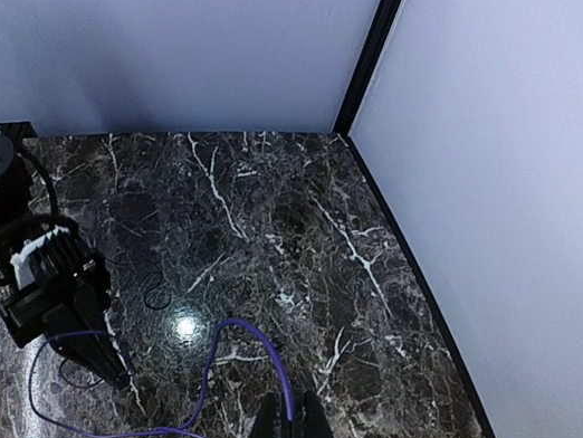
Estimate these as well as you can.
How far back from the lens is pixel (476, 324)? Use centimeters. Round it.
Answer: That's 55 centimeters.
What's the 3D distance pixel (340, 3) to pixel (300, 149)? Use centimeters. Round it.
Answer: Around 32 centimeters, point to point.
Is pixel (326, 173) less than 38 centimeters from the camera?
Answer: No.
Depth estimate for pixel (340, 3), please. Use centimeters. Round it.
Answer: I'd say 68 centimeters.
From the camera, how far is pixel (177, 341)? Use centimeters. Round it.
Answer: The depth is 47 centimeters.
